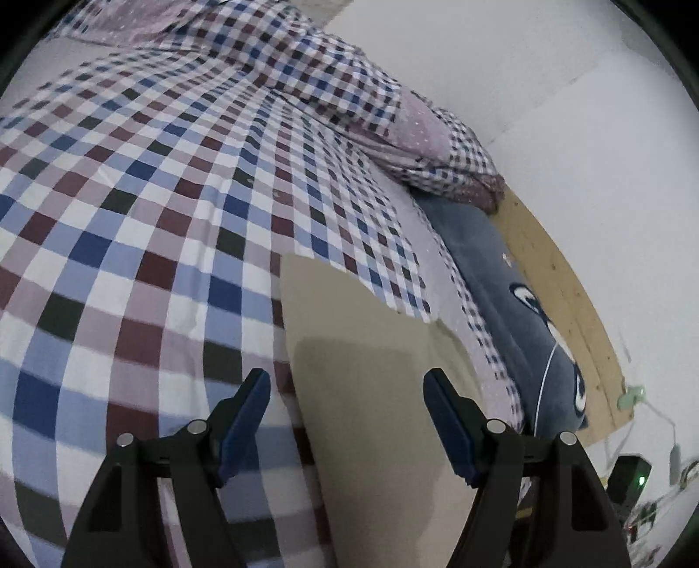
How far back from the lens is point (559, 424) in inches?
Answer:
17.5 inches
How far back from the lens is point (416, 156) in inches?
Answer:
29.3 inches
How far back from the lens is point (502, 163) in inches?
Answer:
44.5 inches
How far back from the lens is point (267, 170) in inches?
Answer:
11.2 inches
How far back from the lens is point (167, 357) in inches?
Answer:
4.4 inches
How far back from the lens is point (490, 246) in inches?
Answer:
32.4 inches
